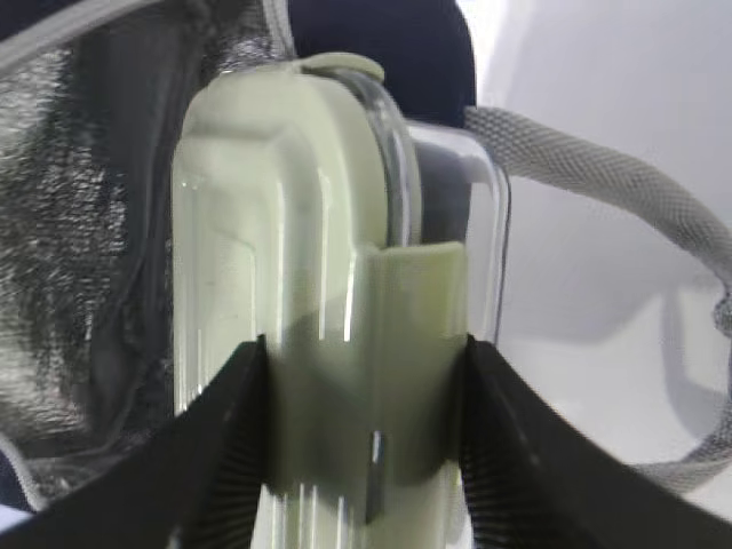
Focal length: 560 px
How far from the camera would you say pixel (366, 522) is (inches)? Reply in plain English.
Maybe 3.7 in.
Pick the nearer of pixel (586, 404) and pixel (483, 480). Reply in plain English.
Going with pixel (483, 480).
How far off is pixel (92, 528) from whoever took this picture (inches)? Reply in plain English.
Depth: 2.3 in.
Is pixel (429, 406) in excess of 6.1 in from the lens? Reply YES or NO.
NO.
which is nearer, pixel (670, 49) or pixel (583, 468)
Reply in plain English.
Pixel (583, 468) is nearer the lens.
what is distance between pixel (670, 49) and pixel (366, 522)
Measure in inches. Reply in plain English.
10.6 in or so.
